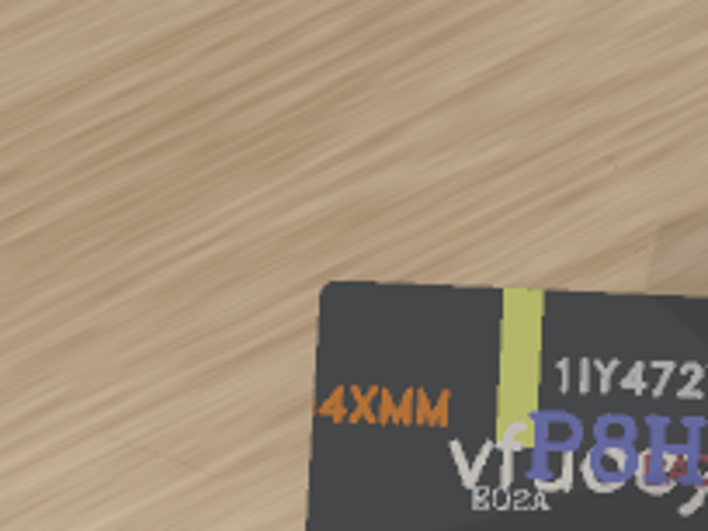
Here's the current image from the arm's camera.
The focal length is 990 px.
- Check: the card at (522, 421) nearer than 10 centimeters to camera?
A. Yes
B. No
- B. No
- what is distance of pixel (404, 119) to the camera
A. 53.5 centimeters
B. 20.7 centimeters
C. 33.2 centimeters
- B. 20.7 centimeters
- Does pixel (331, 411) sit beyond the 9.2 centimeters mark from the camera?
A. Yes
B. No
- A. Yes
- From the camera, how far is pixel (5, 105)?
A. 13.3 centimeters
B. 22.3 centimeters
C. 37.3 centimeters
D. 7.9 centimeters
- B. 22.3 centimeters
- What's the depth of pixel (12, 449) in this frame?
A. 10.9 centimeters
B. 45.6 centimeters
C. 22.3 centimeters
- C. 22.3 centimeters
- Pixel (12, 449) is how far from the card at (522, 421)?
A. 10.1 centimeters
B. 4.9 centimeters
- A. 10.1 centimeters
